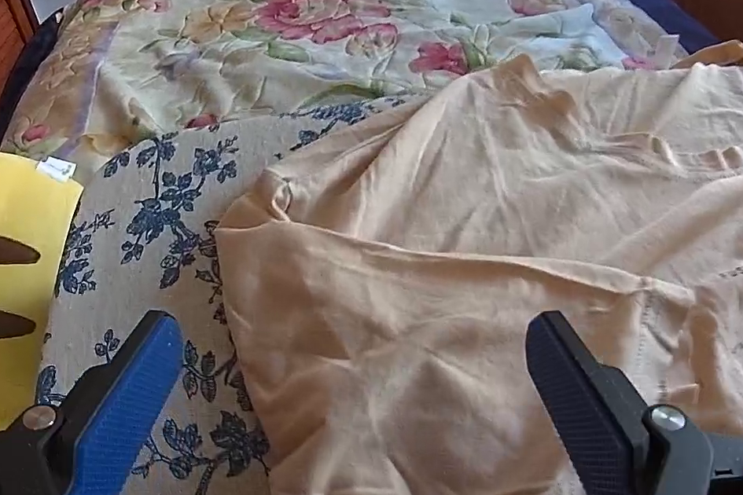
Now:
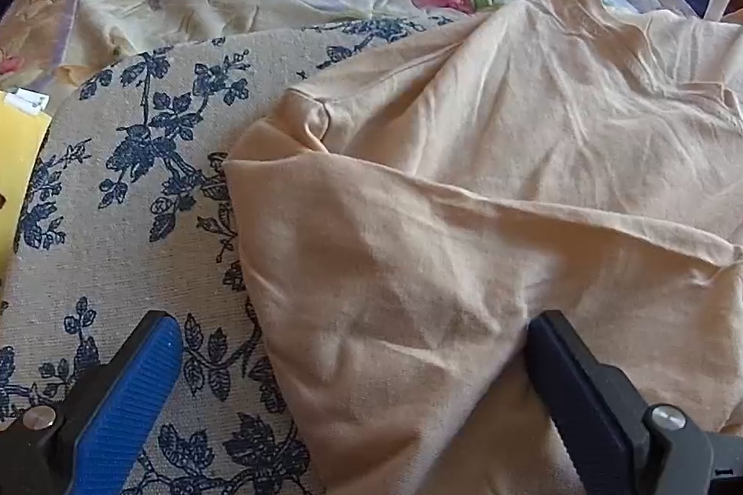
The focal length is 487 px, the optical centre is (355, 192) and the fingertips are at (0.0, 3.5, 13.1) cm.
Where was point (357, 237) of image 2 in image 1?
[301, 282]
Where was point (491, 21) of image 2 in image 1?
[433, 101]
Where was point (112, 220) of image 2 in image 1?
[132, 272]
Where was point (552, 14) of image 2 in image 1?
[491, 88]
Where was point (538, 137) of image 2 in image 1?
[462, 199]
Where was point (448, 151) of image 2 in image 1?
[387, 213]
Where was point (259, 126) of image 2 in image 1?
[240, 201]
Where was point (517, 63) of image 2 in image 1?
[453, 136]
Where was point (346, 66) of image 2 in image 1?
[311, 148]
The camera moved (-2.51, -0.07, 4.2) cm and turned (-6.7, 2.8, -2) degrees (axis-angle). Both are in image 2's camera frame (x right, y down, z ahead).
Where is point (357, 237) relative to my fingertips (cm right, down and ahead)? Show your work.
Same point in image 1: (301, 282)
Lens distortion: small
Without the rotation = (301, 282) rotated by (6.7, -2.8, 2) degrees = (276, 222)
Parallax in x = 276 - 357 = -81 px
Pixels from centre = 276 - 355 = -79 px
Depth = (focal length * move right - pixels from centre * move ahead) / parallax = (487 * (-2.51) - (-79) * 4.2) / (-81) = (-1222.37 - (-331.8)) / (-81) = -890.57 / (-81) = 11.0 cm
Right of the camera = (x - centre x) * depth / focal length = (357 - 355) * 11.0 / 487 = 0.0 cm
Down from the camera = (y - centre y) * depth / focal length = (237 - 192) * 11.0 / 487 = 1.0 cm
Offset = (right, down, depth) - fingertips = (0.0, 1.0, 11.0) - (0.0, 3.5, 13.1) = (0.0, -2.5, -2.1) cm
Between the fingers? no
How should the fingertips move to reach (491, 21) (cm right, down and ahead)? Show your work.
Same point in image 1: (433, 101)
Lens distortion: too large to triangulate
Depth by eye ≈ 17.5 cm
Right of the camera ≈ 5.3 cm
Down from the camera ≈ -6.6 cm
Offset = (right, down, depth) - fingertips = (5.3, -6.6, 17.5) - (0.0, 3.5, 13.1) = (5.3, -10.1, 4.4) cm
Between the fingers? no
